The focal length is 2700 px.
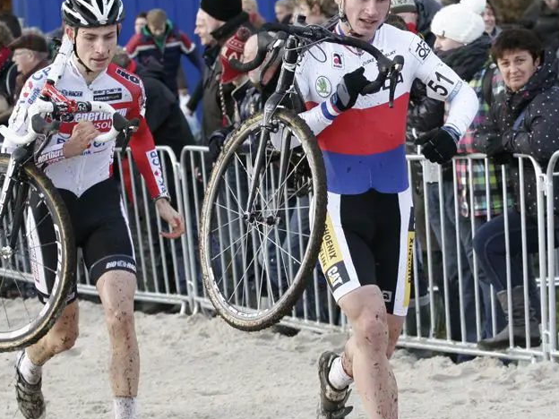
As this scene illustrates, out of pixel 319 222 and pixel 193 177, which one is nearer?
pixel 319 222

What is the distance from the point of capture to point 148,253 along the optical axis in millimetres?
21223

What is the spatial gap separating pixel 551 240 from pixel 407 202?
11.9 ft

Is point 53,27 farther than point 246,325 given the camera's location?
Yes

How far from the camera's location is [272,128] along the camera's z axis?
11.5 metres

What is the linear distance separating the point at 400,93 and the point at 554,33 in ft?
44.9

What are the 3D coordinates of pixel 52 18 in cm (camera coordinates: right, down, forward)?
(-279, -235, 3313)

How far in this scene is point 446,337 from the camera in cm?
1752

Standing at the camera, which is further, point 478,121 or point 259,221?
point 478,121

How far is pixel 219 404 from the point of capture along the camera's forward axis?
16.3 meters

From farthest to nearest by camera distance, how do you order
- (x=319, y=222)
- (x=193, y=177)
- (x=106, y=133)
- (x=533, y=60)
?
1. (x=193, y=177)
2. (x=533, y=60)
3. (x=106, y=133)
4. (x=319, y=222)

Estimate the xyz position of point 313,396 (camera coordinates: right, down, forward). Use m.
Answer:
(0.21, 1.13, 16.28)

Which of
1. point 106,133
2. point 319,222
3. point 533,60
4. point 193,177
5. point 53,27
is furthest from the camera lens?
point 53,27

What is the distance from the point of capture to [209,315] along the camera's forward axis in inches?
789

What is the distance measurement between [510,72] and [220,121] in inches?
126

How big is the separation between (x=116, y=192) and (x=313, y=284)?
16.7 feet

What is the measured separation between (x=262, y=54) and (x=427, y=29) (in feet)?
30.8

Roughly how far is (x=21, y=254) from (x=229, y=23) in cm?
408

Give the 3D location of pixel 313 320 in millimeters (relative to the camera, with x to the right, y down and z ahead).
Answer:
(244, 781, 19075)

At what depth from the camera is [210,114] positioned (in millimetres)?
18811

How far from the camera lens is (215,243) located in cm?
1998

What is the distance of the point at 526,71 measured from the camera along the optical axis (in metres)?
15.9

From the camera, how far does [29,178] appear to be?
42.6 ft
